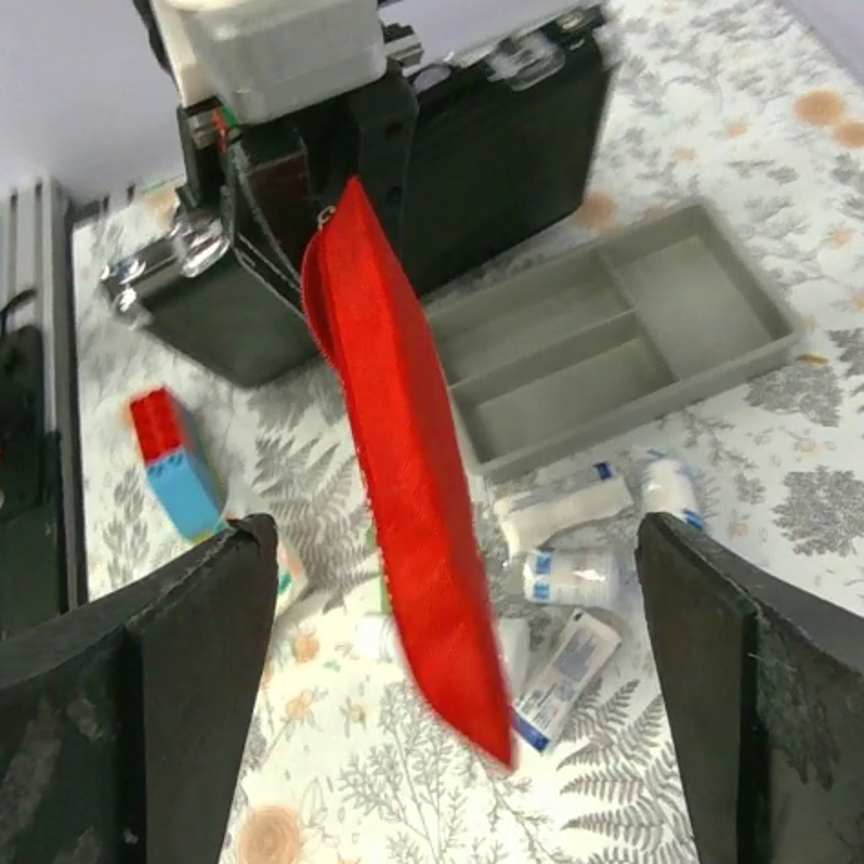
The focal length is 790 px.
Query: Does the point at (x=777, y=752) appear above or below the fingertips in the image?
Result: below
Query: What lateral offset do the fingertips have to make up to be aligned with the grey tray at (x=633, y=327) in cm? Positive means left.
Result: -12.2
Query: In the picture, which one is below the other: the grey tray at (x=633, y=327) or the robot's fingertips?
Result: the robot's fingertips
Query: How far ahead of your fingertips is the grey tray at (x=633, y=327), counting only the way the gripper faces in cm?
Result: 33.6
